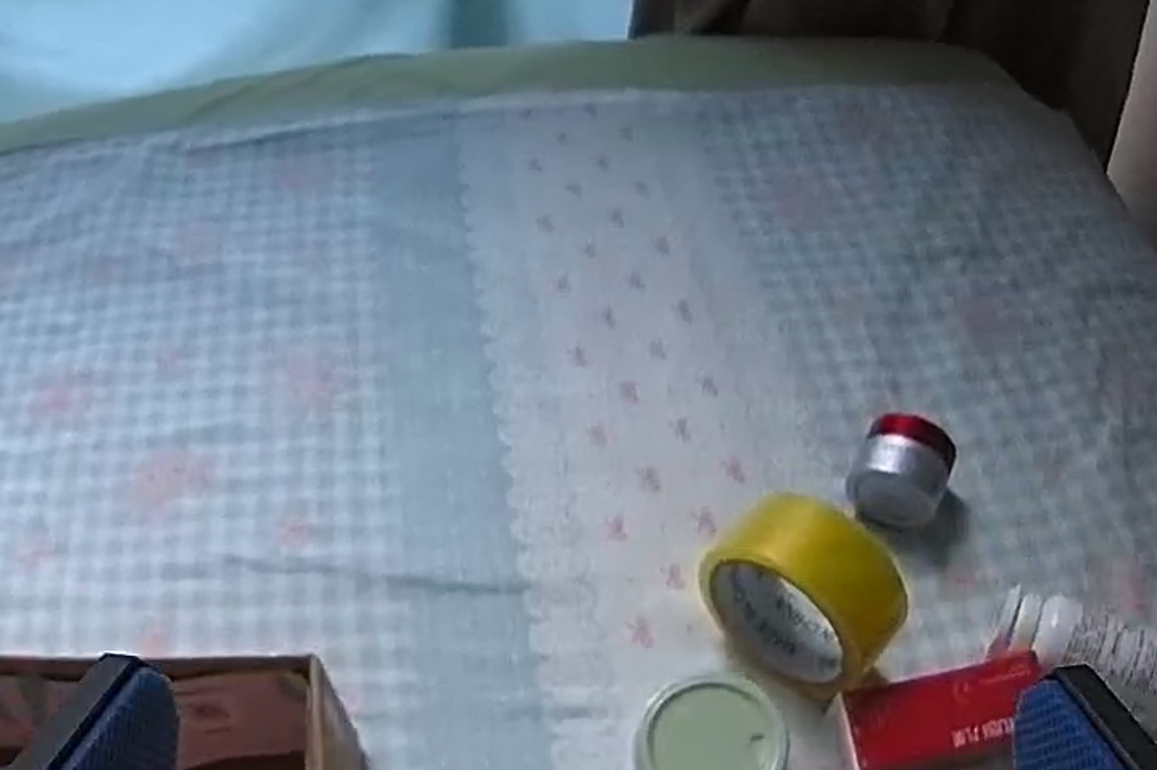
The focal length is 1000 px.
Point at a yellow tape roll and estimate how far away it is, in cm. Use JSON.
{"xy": [801, 582], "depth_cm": 41.4}
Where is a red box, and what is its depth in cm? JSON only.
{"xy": [935, 720], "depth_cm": 42.0}
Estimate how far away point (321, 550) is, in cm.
51.0
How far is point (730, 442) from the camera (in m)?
0.562
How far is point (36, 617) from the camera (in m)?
0.474
